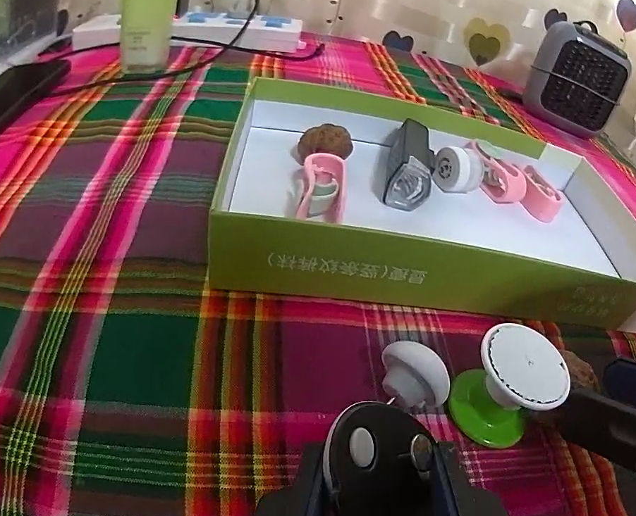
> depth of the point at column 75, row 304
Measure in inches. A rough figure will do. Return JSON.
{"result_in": 6}
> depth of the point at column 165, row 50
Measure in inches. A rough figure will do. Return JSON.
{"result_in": 13}
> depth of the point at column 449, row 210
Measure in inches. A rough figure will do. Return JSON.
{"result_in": 9}
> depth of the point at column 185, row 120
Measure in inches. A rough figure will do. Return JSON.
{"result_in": 10}
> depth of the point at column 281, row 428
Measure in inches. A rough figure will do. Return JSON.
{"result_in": 5}
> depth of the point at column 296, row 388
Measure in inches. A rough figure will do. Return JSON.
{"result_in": 5}
